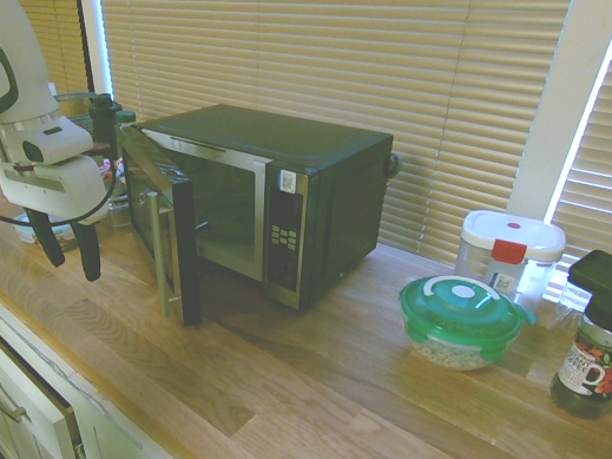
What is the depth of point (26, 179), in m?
0.596
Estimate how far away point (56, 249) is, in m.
0.674
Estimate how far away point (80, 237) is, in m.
0.590
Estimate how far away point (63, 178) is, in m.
0.523
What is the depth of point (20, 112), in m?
0.518
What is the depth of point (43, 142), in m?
0.513
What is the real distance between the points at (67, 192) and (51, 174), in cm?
2.8
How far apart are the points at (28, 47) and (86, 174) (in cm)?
14.6
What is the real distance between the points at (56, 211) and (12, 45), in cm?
19.0
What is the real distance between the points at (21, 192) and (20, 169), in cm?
6.4
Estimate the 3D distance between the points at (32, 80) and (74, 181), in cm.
12.0
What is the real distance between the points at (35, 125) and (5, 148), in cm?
4.5
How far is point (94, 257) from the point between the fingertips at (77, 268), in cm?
5.9
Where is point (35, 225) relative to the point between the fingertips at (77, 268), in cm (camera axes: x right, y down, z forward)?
-5.5, -6.0, -1.0
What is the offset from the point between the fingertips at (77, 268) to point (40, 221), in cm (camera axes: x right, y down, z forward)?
-4.5, -6.6, -1.6
